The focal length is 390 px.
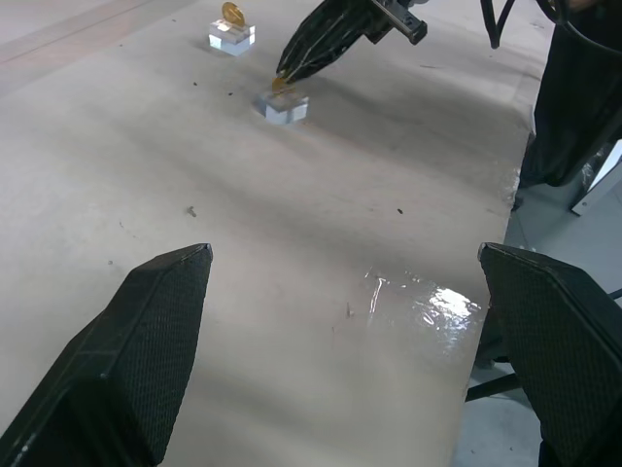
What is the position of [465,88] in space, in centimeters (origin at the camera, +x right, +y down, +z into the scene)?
(14.3, -13.8, 35.7)

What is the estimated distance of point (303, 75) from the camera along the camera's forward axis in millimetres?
271

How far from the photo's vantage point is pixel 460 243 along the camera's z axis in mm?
241

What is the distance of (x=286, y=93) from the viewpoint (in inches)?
11.34

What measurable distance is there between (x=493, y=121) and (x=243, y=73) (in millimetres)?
217

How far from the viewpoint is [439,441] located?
0.171 m

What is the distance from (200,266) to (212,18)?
1.146ft

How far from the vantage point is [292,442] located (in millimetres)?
158

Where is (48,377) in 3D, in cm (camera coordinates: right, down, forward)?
(-4.0, 2.2, 5.8)

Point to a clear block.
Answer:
(283, 106)

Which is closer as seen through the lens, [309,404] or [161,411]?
[161,411]

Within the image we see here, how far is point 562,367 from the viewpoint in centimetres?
6.8

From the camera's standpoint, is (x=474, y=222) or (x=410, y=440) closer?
(x=410, y=440)

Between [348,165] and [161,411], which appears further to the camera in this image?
[348,165]

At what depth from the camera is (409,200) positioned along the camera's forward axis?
0.256m

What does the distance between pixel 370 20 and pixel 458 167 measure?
0.120 meters

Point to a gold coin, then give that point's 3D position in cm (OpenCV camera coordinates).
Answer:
(279,82), at (-2.3, -11.1, 27.8)

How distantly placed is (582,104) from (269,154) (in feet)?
2.795

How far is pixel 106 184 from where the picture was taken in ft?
0.733
